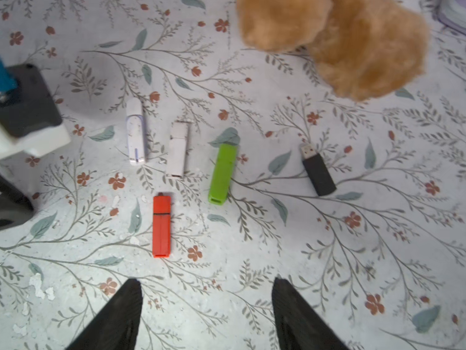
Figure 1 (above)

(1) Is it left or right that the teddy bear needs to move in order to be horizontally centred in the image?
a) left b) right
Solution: a
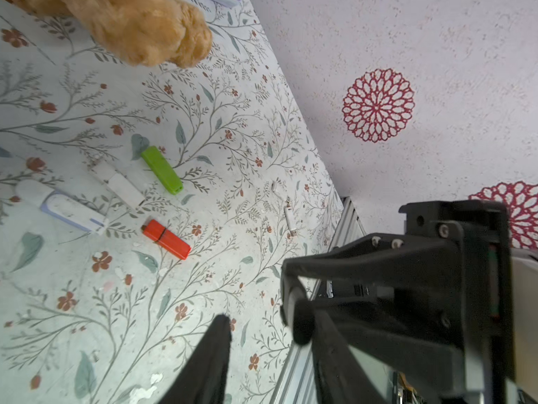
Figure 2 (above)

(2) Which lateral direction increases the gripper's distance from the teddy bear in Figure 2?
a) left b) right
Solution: b
